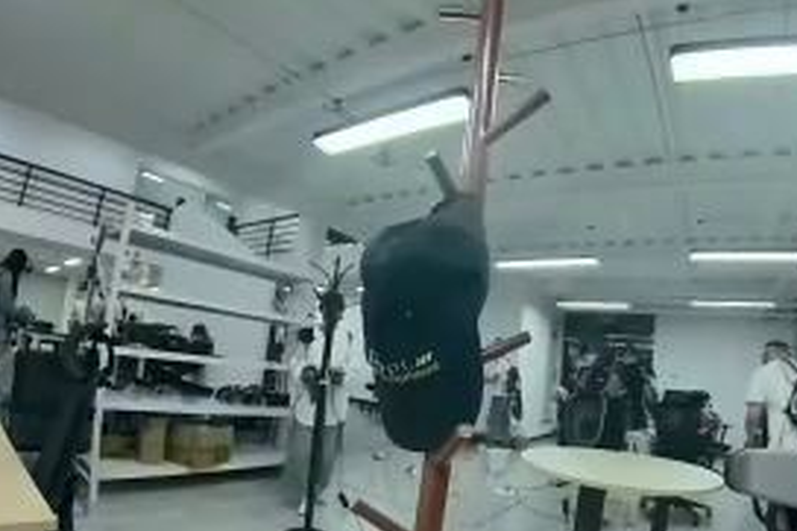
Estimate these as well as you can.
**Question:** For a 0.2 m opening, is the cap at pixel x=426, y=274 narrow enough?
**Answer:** yes

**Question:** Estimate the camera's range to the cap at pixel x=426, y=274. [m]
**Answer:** 0.392 m

